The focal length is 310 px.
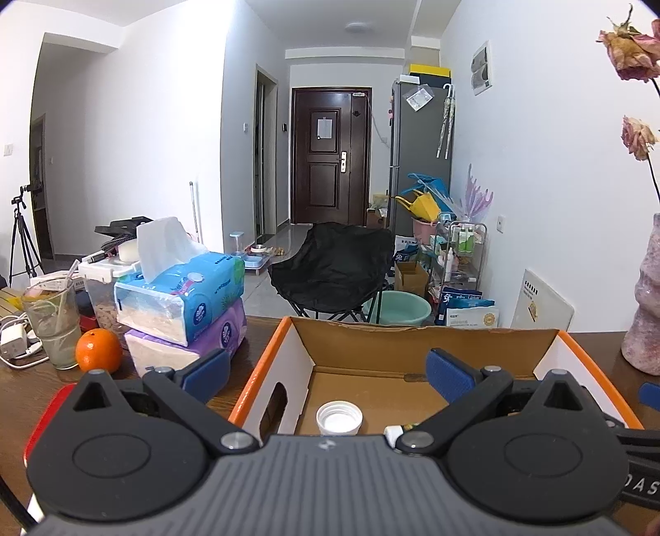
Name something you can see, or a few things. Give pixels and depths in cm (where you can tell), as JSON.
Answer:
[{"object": "glass", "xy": [52, 322]}, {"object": "orange-rimmed cardboard box", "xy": [413, 342], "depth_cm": 31.9}, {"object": "white bottle cap", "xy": [339, 417], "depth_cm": 25.9}]

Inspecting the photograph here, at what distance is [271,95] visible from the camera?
137.04 inches

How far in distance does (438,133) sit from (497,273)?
1591 millimetres

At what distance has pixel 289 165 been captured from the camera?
4434 mm

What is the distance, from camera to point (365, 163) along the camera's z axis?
14.131 feet

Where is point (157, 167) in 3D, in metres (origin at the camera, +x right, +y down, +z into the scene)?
(-1.575, -0.995, 2.408)

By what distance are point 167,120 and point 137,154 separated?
46.7cm

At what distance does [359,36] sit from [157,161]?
2.917 m

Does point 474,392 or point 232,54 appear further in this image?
point 232,54

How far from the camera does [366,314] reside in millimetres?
1630

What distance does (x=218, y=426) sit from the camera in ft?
0.209

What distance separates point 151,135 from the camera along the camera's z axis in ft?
7.561

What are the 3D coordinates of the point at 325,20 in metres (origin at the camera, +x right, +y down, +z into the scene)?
(-0.035, -2.941, 2.670)

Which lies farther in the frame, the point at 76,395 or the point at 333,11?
the point at 333,11

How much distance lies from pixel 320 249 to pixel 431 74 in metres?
2.193

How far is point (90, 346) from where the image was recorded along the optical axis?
0.911ft

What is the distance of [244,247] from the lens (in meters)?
3.095

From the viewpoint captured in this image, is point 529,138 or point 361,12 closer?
point 529,138
